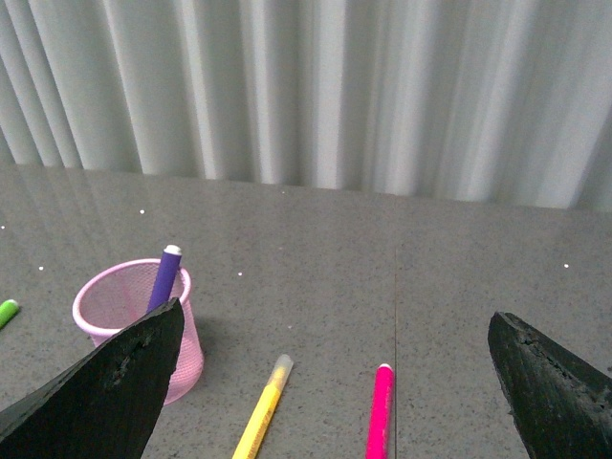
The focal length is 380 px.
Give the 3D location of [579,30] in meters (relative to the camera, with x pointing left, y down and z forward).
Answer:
(-0.383, -0.286, 0.530)

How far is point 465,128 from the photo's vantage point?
0.631 m

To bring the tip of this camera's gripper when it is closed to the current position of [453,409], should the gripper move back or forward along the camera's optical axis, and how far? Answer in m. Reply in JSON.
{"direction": "forward", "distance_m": 0.219}

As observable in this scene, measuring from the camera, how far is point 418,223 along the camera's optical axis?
0.596 meters

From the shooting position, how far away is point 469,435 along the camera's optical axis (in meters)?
0.300

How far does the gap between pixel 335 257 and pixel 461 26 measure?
392mm

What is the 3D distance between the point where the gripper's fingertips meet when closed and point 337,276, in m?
0.378

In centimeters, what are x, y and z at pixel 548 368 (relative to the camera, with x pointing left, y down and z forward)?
(-5.0, 2.8, 7.8)

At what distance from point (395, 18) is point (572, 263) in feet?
1.415

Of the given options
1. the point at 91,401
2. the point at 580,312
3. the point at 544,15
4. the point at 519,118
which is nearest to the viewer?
the point at 91,401

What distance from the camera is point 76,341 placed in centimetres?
38.3

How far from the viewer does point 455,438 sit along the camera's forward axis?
0.299m

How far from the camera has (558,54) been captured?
55.2cm

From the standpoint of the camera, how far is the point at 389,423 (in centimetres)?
30.9

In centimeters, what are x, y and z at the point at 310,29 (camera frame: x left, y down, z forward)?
(-0.7, -32.6, 60.2)

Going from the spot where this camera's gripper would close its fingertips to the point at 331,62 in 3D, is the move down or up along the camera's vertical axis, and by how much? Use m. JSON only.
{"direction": "up", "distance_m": 0.294}

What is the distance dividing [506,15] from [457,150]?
0.675 feet

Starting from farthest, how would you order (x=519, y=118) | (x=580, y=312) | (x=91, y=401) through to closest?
(x=519, y=118), (x=580, y=312), (x=91, y=401)

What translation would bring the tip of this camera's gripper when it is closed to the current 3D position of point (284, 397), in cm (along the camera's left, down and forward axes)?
(2.6, 11.9, 22.9)

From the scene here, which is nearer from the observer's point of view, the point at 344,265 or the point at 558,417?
the point at 558,417

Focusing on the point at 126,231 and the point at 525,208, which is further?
the point at 525,208

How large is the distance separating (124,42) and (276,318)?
530 millimetres

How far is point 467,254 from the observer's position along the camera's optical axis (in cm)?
52.1

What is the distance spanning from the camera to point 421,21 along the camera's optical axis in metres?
0.548

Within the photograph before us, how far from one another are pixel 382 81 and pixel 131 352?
635mm

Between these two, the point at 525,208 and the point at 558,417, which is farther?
the point at 525,208

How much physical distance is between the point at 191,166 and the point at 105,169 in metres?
0.176
